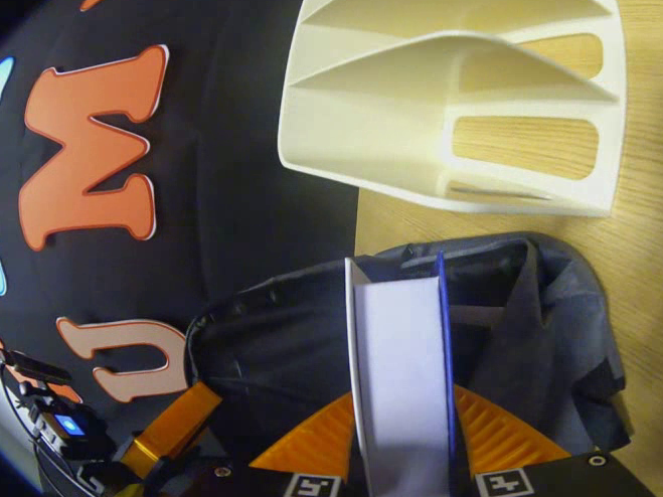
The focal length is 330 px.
Does the point at [431, 345] lie beyond 0.065 m of the camera?
yes
What's the distance to the point at [222, 356] from the camera position?
0.220 m
Say the depth of the point at [232, 470].
0.068 m
In terms of distance from the camera, does the point at [241, 364] exceed the point at [162, 119]?
no
Depth-wise, the point at [544, 123] or the point at [637, 213]: which comes first?
the point at [637, 213]
In three-dimensional space, how far apart are the point at [431, 345] and the point at [232, 470]?
0.084 m
what is distance between the point at [222, 356] and the point at [544, 123]
0.332 m
